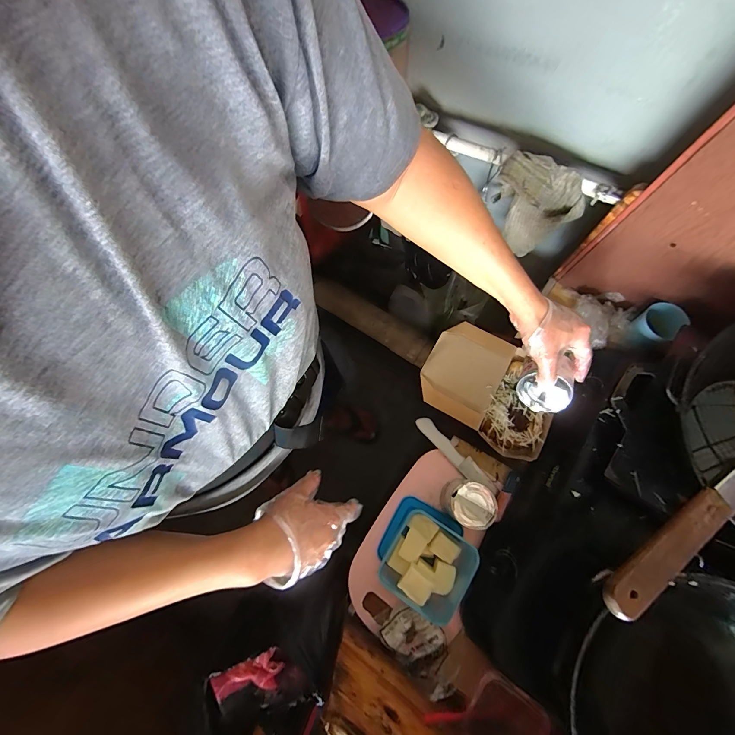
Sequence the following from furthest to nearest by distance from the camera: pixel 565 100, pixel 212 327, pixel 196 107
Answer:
pixel 565 100 → pixel 212 327 → pixel 196 107

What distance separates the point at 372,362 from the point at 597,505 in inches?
40.33

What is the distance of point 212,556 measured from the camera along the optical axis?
34.5 centimetres

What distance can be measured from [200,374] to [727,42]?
739 mm

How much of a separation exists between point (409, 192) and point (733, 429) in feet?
2.044

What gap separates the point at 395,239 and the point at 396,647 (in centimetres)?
100.4

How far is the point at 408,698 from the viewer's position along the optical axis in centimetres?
49.1

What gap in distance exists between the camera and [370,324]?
1315 mm

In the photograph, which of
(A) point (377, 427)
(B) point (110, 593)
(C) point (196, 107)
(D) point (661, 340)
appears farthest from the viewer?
(A) point (377, 427)

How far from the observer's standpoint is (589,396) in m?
0.639

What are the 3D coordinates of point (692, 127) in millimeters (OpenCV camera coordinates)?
(495, -365, 526)

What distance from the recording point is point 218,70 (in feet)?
0.568

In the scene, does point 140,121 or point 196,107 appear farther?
point 196,107

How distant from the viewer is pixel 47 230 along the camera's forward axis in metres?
0.139

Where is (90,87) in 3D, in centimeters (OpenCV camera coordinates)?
(-10.9, -11.0, 13.6)

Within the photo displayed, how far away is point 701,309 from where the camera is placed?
2.022 feet

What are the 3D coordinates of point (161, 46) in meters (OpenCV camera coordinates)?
(-0.091, -0.141, 0.152)

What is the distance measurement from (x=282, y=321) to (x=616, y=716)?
0.662 meters

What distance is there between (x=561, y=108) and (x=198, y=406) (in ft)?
2.392

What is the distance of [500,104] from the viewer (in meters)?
0.644

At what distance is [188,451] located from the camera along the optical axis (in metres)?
0.281

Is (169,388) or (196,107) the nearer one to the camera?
(196,107)

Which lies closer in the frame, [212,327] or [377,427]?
[212,327]
